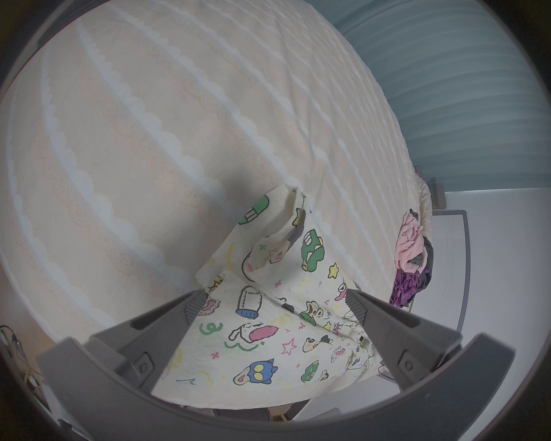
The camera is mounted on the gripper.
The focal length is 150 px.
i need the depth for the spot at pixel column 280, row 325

13.9 centimeters.

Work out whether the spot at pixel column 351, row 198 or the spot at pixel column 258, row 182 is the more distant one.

The spot at pixel column 351, row 198.

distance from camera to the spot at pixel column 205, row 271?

12.0 centimeters.

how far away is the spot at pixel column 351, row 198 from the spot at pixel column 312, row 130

13.8 centimeters.

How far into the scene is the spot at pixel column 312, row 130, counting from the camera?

20.0 centimeters.

